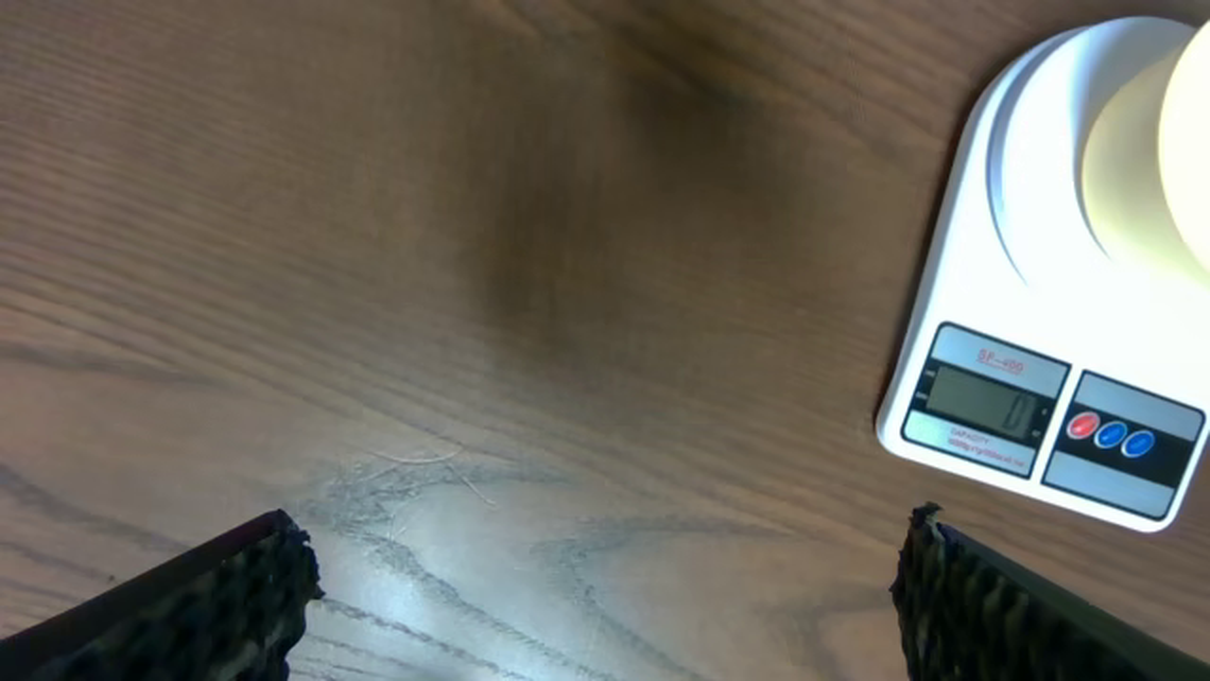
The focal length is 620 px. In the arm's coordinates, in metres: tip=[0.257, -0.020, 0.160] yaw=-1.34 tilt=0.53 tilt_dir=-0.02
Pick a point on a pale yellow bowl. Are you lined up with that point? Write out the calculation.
Pale yellow bowl: pixel (1156, 154)
Going straight down, the gripper lands at: (549, 444)
Gap right in the picture ≈ 0.204 m
Gap up in the picture ≈ 0.107 m
Picture right, in the arm's axes = (cos(yaw), sin(yaw)) = (cos(-1.34), sin(-1.34)) = (0.229, -0.973)
Picture up, in the arm's axes = (-sin(yaw), cos(yaw)) = (0.973, 0.229)
Move = gap right * picture right + gap up * picture up = 0.204 * (0.229, -0.973) + 0.107 * (0.973, 0.229) = (0.151, -0.174) m
New position = tip + move = (0.257, -0.020) + (0.151, -0.174) = (0.408, -0.194) m
Length of the move = sqrt(0.151^2 + (-0.174)^2) = 0.230 m
Lined up (within 0.02 m)? 0.230 >= 0.02, so no
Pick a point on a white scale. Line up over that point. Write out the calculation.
White scale: pixel (1001, 246)
Going straight down, the gripper lands at: (549, 444)
Gap right in the picture ≈ 0.192 m
Gap up in the picture ≈ 0.086 m
Picture right, in the arm's axes = (cos(yaw), sin(yaw)) = (cos(-1.34), sin(-1.34)) = (0.229, -0.973)
Picture up, in the arm's axes = (-sin(yaw), cos(yaw)) = (0.973, 0.229)
Move = gap right * picture right + gap up * picture up = 0.192 * (0.229, -0.973) + 0.086 * (0.973, 0.229) = (0.128, -0.167) m
New position = tip + move = (0.257, -0.020) + (0.128, -0.167) = (0.385, -0.187) m
Length of the move = sqrt(0.128^2 + (-0.167)^2) = 0.210 m
Lined up before the move (within 0.02 m)? 0.210 >= 0.02, so no
